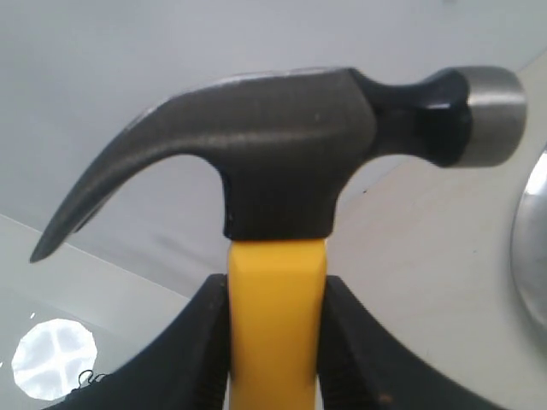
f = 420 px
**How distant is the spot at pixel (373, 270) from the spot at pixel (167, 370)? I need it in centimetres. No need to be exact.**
58 centimetres.

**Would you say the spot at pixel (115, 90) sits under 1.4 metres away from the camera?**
Yep.

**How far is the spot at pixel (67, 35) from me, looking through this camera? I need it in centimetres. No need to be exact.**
57 centimetres.

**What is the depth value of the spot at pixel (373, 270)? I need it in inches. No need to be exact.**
25 inches.

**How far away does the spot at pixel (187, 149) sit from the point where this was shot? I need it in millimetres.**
87 millimetres.

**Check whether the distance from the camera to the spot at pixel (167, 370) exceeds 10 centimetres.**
Nope.

